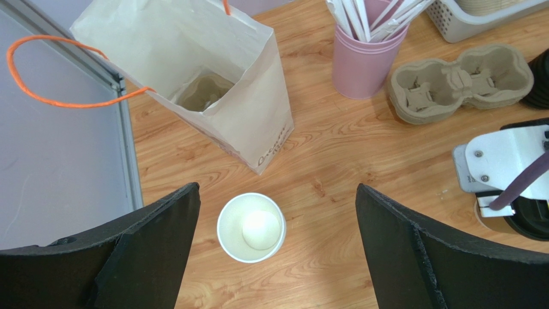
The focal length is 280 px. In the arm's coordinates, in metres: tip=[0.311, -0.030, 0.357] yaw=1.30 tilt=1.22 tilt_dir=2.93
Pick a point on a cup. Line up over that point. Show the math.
Cup: at (250, 221)
Going straight down, the gripper lands at: (308, 236)
Gap right in the picture ≈ -0.089 m
Gap up in the picture ≈ 0.019 m
Picture right, in the arm's axes = (cos(yaw), sin(yaw)) = (cos(1.30), sin(1.30)) = (0.267, 0.964)
Picture up, in the arm's axes = (-sin(yaw), cos(yaw)) = (-0.964, 0.267)
Move = gap right * picture right + gap up * picture up = -0.089 * (0.267, 0.964) + 0.019 * (-0.964, 0.267) = (-0.042, -0.081) m
Target = tip + move = (0.311, -0.030) + (-0.042, -0.081) = (0.269, -0.111) m
Length of the move = sqrt((-0.042)^2 + (-0.081)^2) = 0.091 m
Lined up already (within 0.02 m)? 0.091 >= 0.02, so no
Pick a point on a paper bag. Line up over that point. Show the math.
Paper bag: at (170, 41)
Going straight down, the gripper lands at: (308, 236)
Gap right in the picture ≈ -0.200 m
Gap up in the picture ≈ 0.282 m
Picture right, in the arm's axes = (cos(yaw), sin(yaw)) = (cos(1.30), sin(1.30)) = (0.267, 0.964)
Picture up, in the arm's axes = (-sin(yaw), cos(yaw)) = (-0.964, 0.267)
Move = gap right * picture right + gap up * picture up = -0.200 * (0.267, 0.964) + 0.282 * (-0.964, 0.267) = (-0.325, -0.118) m
Target = tip + move = (0.311, -0.030) + (-0.325, -0.118) = (-0.014, -0.148) m
Length of the move = sqrt((-0.325)^2 + (-0.118)^2) = 0.346 m
Lined up already (within 0.02 m)? 0.346 >= 0.02, so no
